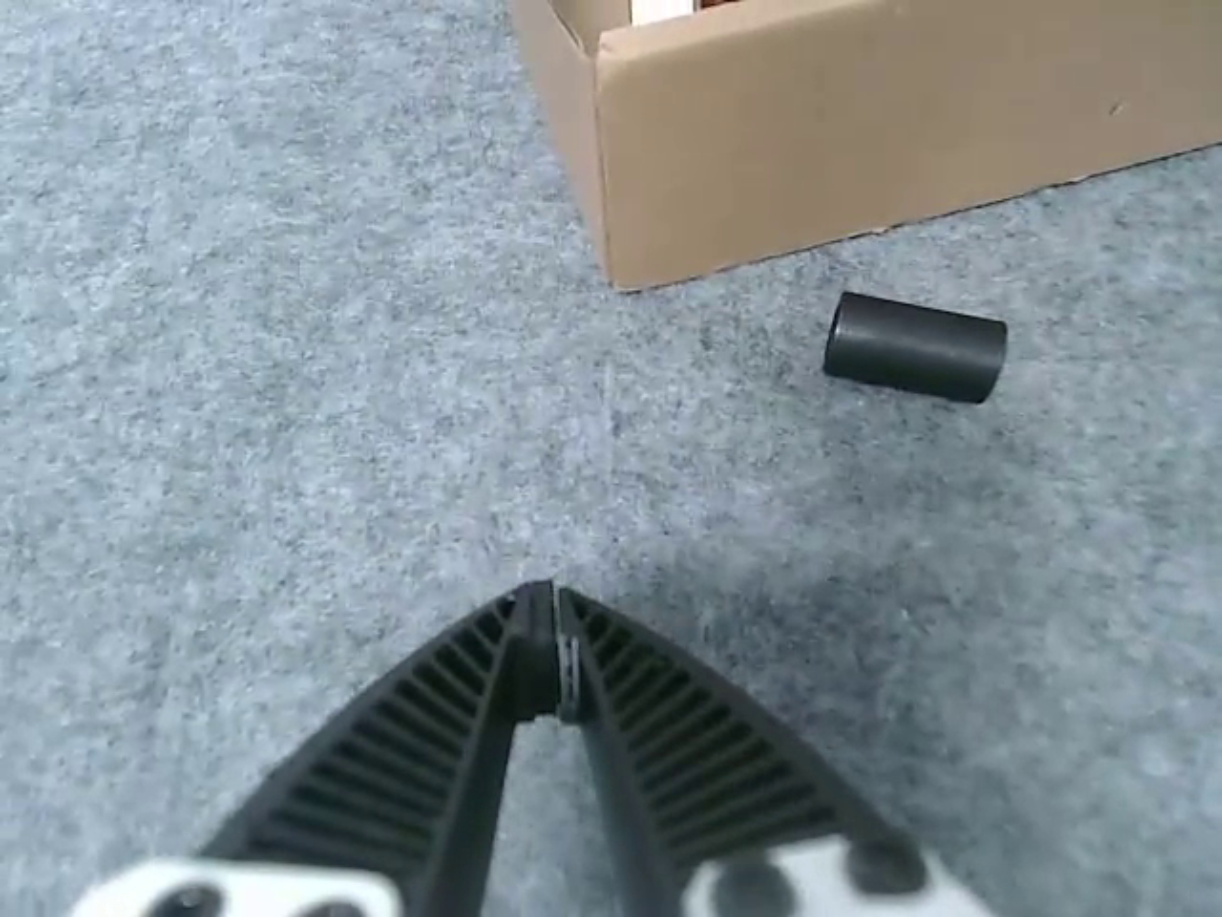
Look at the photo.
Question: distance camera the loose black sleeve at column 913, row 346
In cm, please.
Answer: 18 cm

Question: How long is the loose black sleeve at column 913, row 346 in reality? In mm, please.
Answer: 35 mm

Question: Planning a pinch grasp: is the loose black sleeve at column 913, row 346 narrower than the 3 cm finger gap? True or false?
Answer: true

